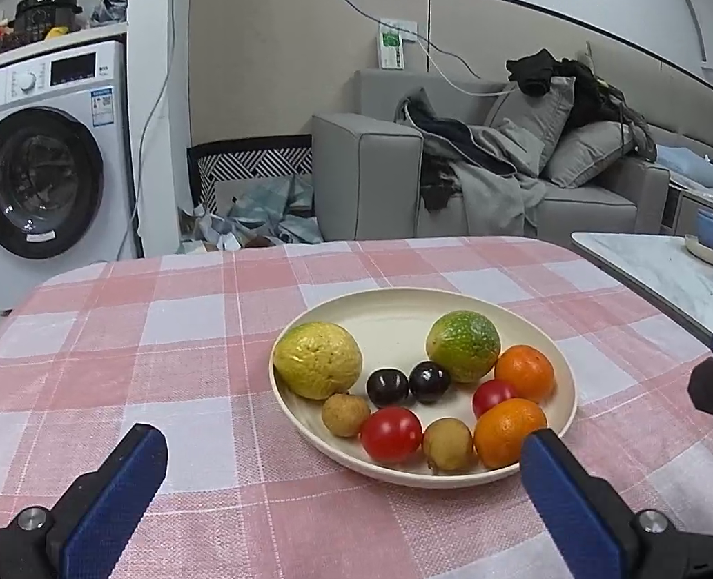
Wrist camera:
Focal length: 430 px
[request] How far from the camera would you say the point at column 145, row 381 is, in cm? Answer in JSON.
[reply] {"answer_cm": 26.4}
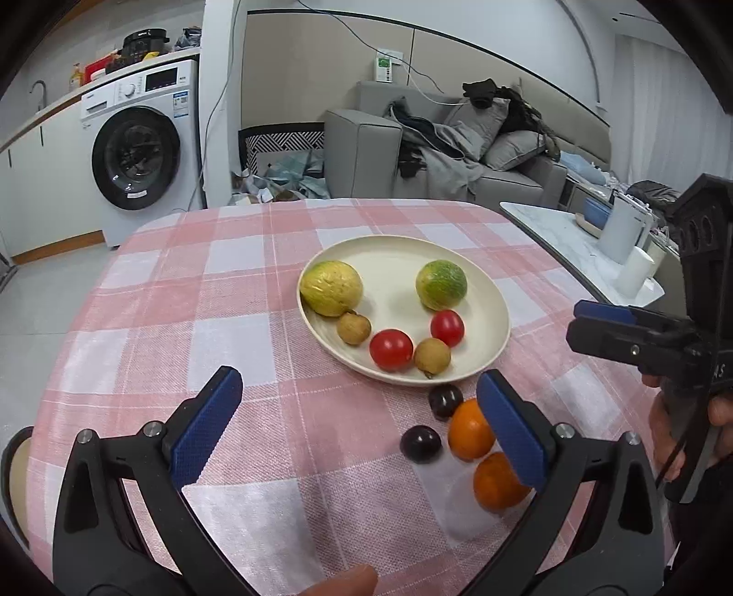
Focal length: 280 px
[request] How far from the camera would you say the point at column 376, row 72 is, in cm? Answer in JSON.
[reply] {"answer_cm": 132.9}
